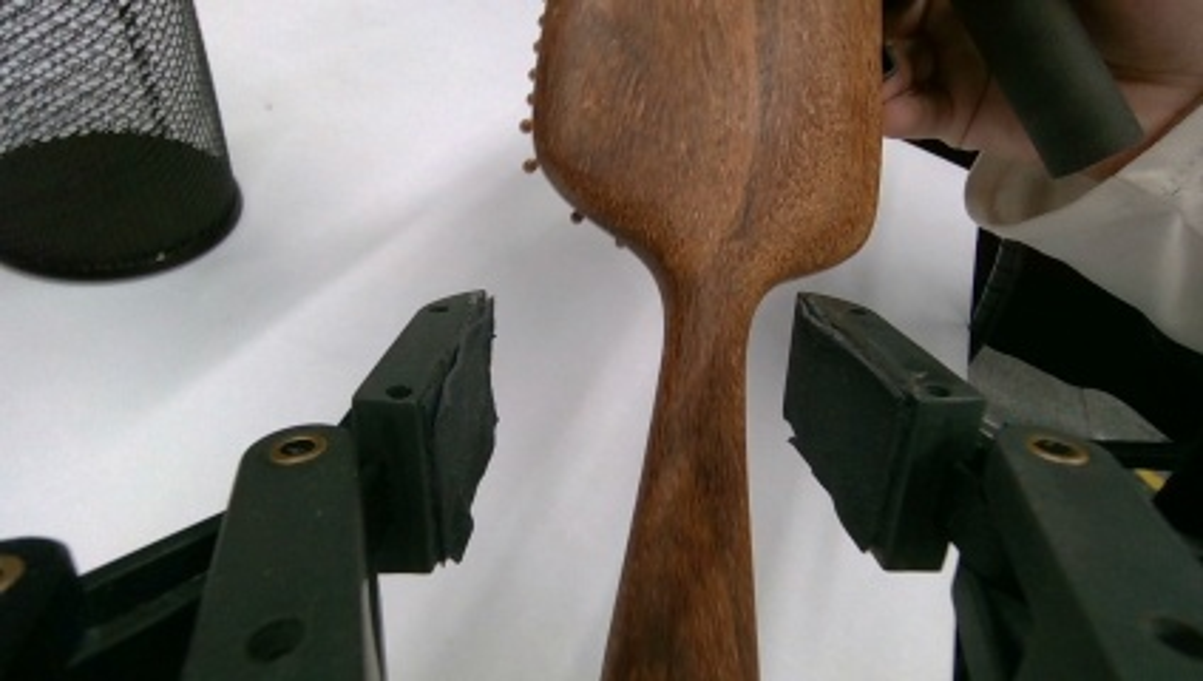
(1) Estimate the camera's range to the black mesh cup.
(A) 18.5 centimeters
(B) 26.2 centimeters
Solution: A
